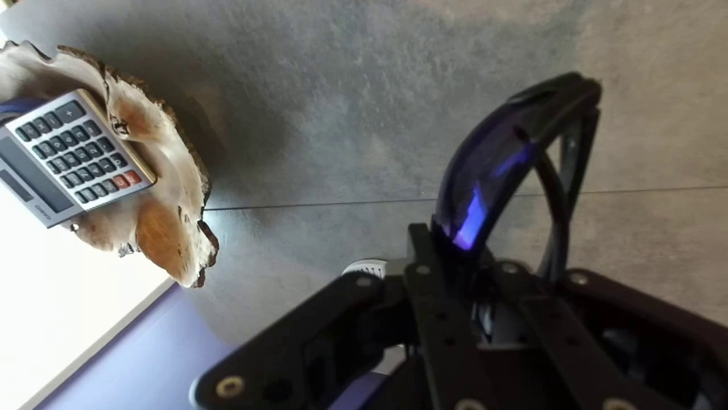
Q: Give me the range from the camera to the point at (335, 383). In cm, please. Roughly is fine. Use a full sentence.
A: The range from the camera to the point at (335, 383) is 11 cm.
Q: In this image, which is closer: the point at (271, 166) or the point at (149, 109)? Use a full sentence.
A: Between the point at (271, 166) and the point at (149, 109), the lens is nearest to the point at (149, 109).
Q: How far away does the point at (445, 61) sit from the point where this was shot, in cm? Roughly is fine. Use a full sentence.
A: The point at (445, 61) has a depth from the camera of 24 cm.
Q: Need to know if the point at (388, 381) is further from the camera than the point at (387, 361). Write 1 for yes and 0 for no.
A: 0
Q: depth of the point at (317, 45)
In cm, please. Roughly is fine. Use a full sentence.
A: The depth at the point at (317, 45) is 27 cm.
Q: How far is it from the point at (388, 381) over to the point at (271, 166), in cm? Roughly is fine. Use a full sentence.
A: The 3D distance between the point at (388, 381) and the point at (271, 166) comes to 29 cm.
